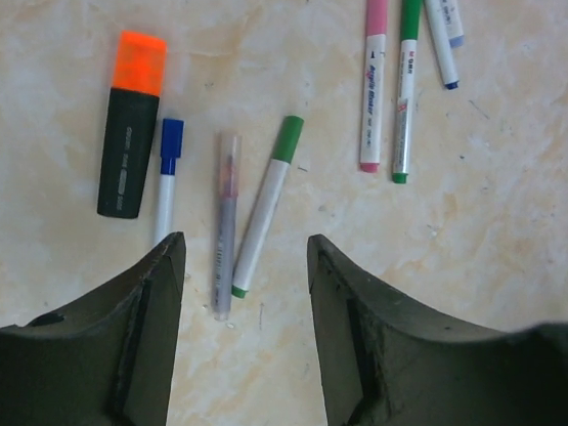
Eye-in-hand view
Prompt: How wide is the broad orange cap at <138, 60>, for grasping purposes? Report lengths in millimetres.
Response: Approximately 26 millimetres.

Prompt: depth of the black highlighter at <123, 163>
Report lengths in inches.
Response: 9 inches or so.

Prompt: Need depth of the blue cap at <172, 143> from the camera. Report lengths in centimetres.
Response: It's about 23 centimetres away.

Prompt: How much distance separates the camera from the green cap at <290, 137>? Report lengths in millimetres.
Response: Approximately 257 millimetres.

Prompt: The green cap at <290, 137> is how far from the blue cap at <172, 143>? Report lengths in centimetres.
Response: Close to 8 centimetres.

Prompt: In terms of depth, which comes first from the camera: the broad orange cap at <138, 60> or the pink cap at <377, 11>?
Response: The broad orange cap is closer.

